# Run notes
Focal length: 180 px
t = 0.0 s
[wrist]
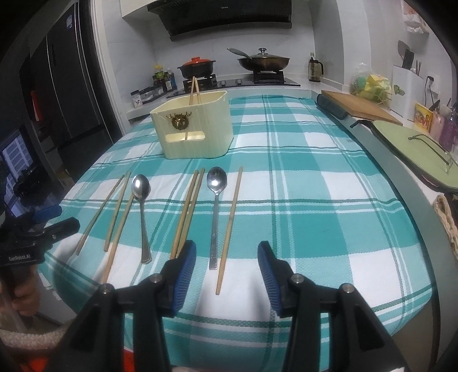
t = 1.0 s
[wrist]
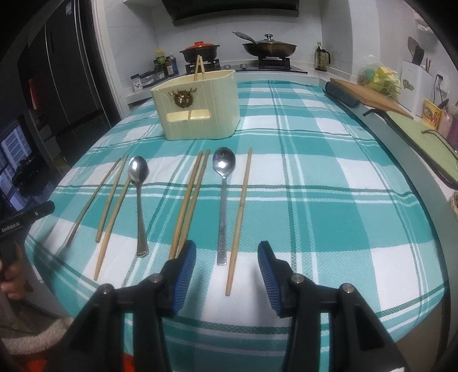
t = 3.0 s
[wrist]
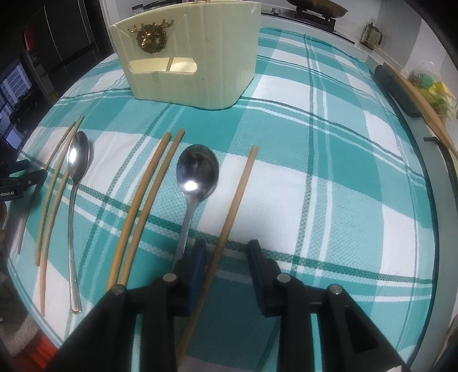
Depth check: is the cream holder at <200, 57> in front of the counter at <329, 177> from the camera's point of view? Yes
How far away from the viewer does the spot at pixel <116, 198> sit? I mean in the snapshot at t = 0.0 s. About 325 millimetres
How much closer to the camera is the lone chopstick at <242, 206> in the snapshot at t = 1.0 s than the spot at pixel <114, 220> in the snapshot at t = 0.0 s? 59 millimetres
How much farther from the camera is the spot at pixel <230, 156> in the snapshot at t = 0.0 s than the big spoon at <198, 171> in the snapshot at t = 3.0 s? 245 millimetres
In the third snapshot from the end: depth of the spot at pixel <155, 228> About 252 millimetres
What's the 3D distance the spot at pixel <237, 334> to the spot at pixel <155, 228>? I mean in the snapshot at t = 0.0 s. About 189 millimetres
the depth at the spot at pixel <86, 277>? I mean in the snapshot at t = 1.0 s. About 155 millimetres
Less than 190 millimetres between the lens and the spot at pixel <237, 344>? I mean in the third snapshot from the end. Yes
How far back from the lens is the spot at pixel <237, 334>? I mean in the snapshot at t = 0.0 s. About 133 millimetres
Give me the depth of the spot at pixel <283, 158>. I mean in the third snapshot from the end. About 342 millimetres
